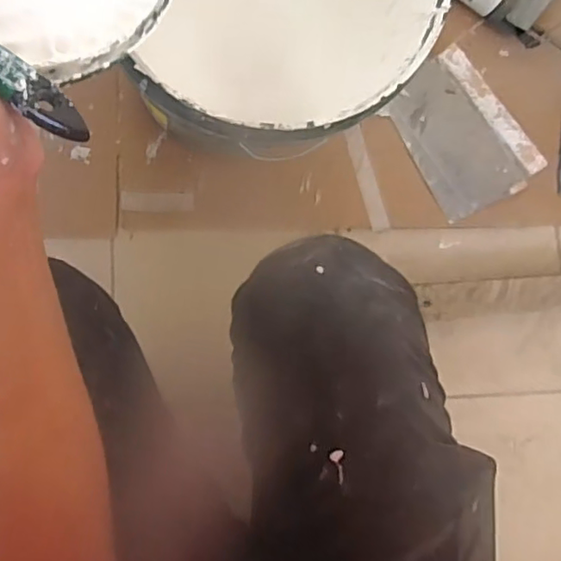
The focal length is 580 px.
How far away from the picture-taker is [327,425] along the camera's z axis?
0.42 m

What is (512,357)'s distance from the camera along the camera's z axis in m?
0.89

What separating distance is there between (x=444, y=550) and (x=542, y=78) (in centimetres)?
66.4

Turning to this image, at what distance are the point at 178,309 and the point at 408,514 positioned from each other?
42.7 centimetres

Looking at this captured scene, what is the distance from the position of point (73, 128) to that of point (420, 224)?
25.60 inches

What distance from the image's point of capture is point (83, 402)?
34.4 cm

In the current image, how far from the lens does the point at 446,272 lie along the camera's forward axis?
86.3cm

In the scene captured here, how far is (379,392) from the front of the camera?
0.41 meters

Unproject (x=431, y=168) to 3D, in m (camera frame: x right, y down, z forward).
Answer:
(0.202, -0.166, 0.842)

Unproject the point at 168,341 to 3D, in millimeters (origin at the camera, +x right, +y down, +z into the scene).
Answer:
(-157, 73, 808)

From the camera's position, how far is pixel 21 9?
0.28m

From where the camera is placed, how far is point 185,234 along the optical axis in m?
0.79

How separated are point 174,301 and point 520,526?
52.1cm

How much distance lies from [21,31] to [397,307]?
294 millimetres

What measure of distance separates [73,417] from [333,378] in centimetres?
16.2

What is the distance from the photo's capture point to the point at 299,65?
67.4cm

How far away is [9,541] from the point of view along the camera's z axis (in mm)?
321

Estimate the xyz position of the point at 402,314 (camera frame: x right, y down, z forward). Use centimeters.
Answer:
(7.5, 1.5, 42.0)
